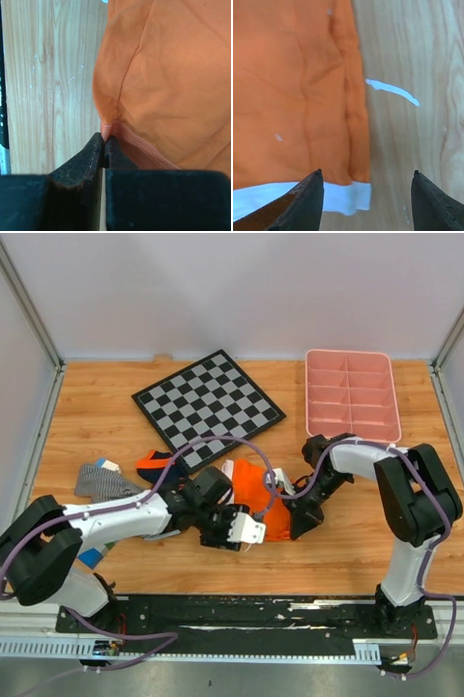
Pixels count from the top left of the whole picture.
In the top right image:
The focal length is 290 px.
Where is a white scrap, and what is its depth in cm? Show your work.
Position in the image: (393, 91)
Opposite edges: (365, 79), (418, 100)
Size in pixels = √((418 - 365)² + (100 - 79)²) = 57 px
Physical size ≈ 3.3 cm
Depth = focal length · physical size / size in pixels = 290 · 3.3 / 57 = 16.8 cm
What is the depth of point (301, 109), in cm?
17.5
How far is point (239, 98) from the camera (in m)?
0.179
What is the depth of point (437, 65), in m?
0.159
